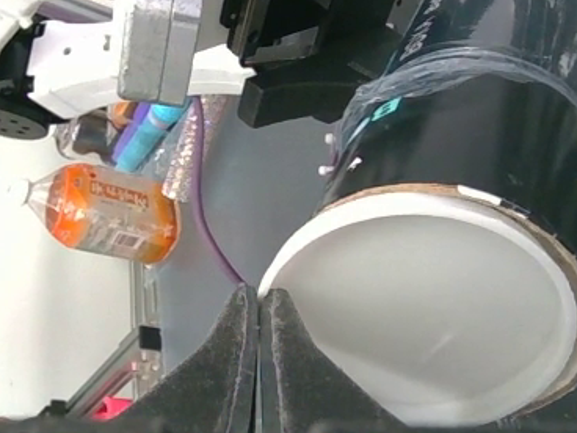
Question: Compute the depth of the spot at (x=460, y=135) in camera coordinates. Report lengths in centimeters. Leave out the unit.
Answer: 15.3

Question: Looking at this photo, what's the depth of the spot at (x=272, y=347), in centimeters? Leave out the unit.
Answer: 10.6

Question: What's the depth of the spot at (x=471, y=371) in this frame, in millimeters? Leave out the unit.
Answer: 151

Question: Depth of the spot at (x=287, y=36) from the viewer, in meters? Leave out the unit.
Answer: 0.280

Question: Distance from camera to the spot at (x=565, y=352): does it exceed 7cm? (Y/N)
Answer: Y

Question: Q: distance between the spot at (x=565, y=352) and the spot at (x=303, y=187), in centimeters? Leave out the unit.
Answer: 49.7

